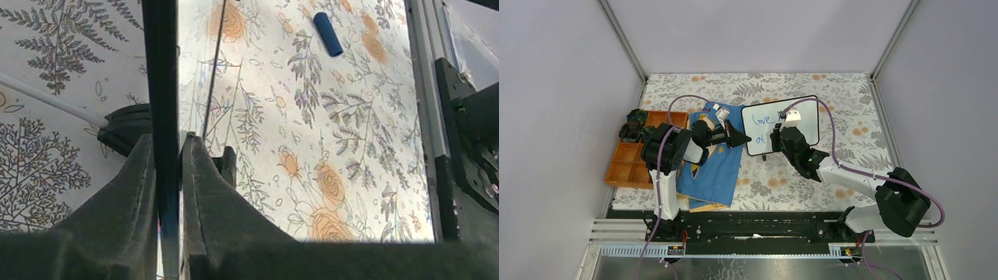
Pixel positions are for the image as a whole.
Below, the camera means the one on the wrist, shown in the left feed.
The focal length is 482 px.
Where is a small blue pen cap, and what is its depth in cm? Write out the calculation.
Position in the image: (328, 33)
Edge pixels: (317, 12), (338, 55)
Apparent size = √((338 - 317)² + (55 - 12)²) = 48 px
Physical size ≈ 4.5 cm
Depth = focal length · physical size / apparent size = 482 · 4.5 / 48 = 45.2 cm
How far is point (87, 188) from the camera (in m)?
0.216
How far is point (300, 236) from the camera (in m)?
0.282
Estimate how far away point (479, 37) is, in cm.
77.5
